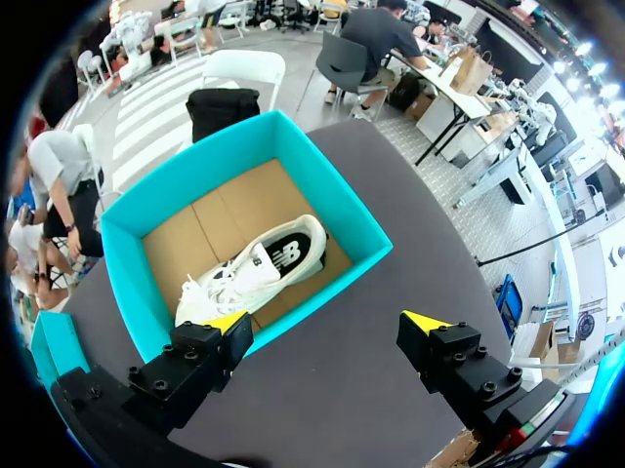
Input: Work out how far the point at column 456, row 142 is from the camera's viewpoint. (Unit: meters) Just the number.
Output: 1.54
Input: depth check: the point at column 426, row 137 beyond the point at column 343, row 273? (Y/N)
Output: Y.
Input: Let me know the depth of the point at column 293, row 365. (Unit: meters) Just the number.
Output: 0.32
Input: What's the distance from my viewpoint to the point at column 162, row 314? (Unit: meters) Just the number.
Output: 0.25
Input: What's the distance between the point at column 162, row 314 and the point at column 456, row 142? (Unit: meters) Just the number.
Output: 2.28
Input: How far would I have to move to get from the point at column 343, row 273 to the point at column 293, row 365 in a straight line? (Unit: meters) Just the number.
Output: 0.20
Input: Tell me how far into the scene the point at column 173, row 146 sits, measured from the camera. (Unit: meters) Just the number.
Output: 1.21
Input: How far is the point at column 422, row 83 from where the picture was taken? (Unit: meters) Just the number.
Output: 1.51
